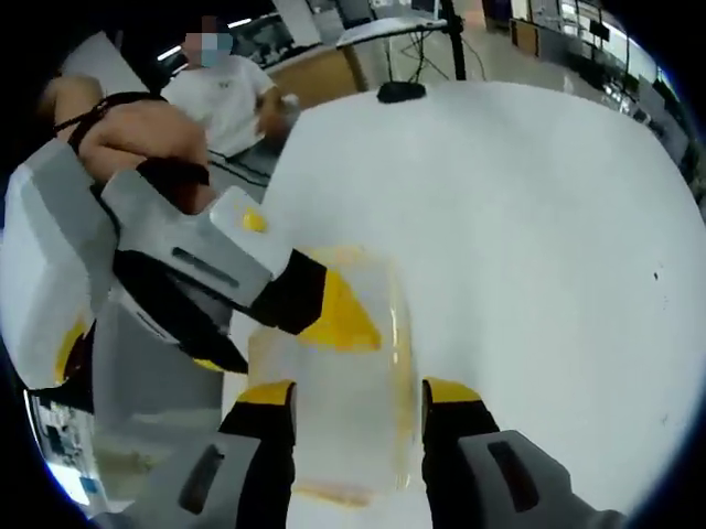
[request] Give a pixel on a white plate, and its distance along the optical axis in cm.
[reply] not in frame
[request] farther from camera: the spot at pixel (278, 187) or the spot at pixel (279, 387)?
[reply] the spot at pixel (278, 187)
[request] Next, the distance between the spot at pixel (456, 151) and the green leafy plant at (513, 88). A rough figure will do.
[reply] not found
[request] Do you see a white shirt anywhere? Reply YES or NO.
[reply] YES
